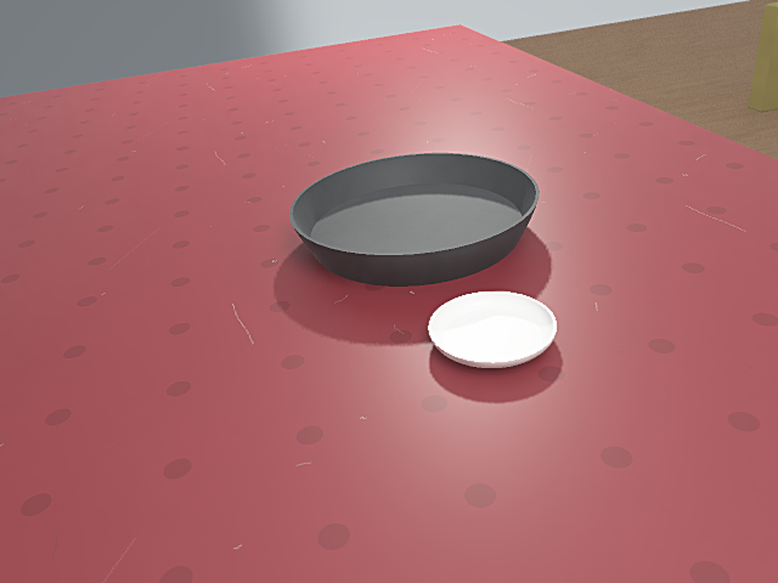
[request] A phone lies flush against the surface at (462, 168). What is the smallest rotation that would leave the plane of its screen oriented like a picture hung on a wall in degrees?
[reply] 22
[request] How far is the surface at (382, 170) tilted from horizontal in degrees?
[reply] 68
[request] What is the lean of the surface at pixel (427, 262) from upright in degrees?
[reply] 22
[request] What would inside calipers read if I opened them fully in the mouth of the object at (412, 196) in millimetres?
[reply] 143
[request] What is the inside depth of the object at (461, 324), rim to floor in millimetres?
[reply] 7
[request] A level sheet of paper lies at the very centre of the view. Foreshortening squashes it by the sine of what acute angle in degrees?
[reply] 31
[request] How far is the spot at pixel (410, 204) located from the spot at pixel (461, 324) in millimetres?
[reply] 139
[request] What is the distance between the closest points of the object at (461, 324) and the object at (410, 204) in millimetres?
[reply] 24
